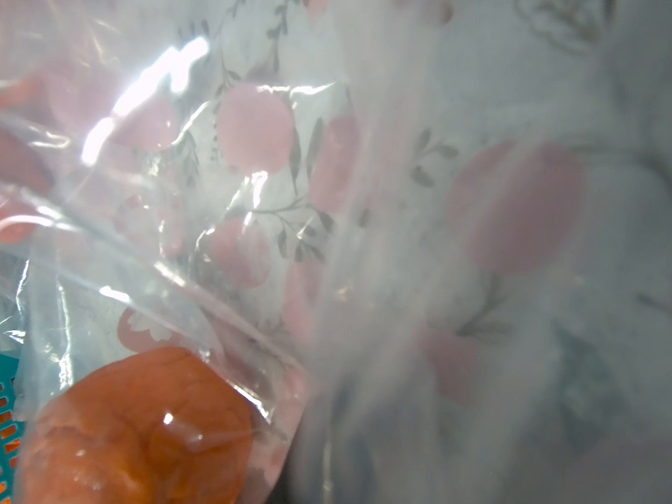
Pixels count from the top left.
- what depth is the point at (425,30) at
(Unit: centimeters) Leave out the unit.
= 7
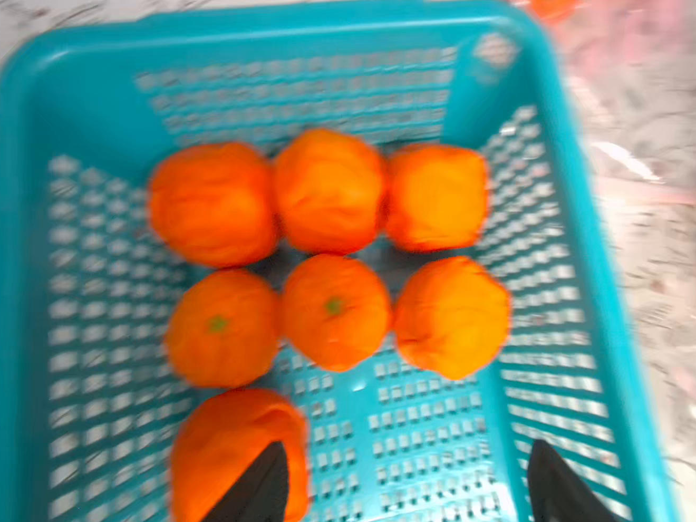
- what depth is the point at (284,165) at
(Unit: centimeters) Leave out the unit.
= 20
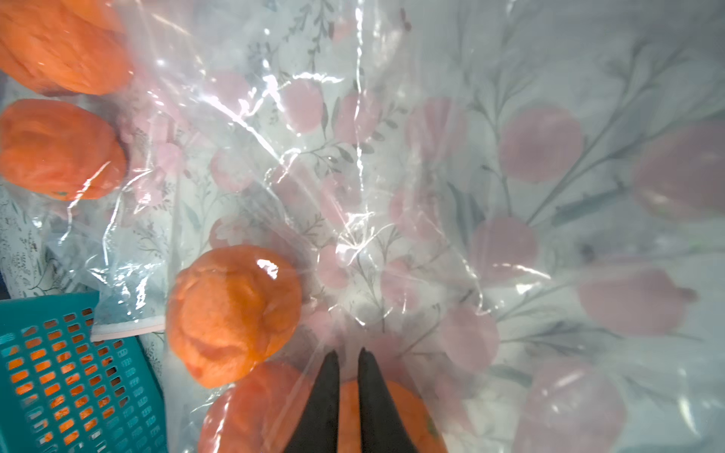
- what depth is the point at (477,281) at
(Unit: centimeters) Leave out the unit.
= 12
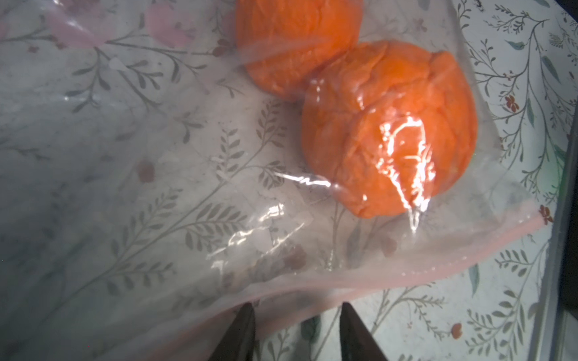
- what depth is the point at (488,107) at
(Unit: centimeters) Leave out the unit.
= 18
